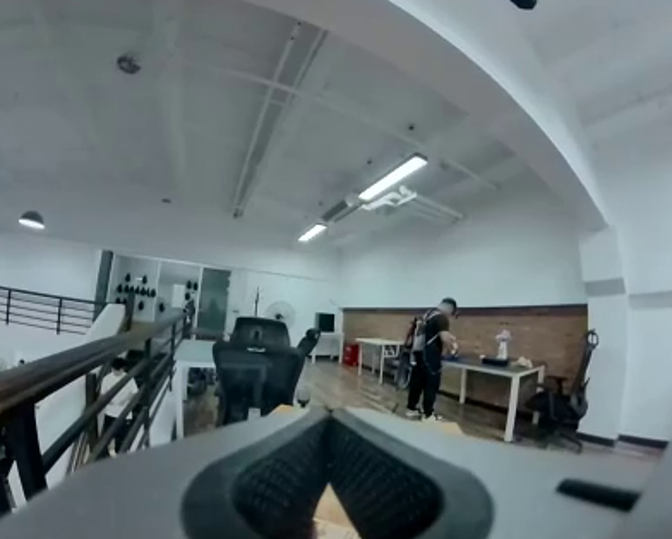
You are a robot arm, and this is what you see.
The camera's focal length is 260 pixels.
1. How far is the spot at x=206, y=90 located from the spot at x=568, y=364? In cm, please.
Approx. 494.2 cm
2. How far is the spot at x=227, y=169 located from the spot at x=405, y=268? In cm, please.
Approx. 352.6 cm
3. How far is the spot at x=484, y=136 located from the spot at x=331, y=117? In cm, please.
Approx. 173.6 cm
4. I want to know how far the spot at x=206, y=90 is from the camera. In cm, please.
Approx. 230.0 cm
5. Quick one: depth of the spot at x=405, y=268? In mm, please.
Approx. 4636 mm
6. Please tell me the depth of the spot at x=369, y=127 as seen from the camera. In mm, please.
Approx. 2883 mm
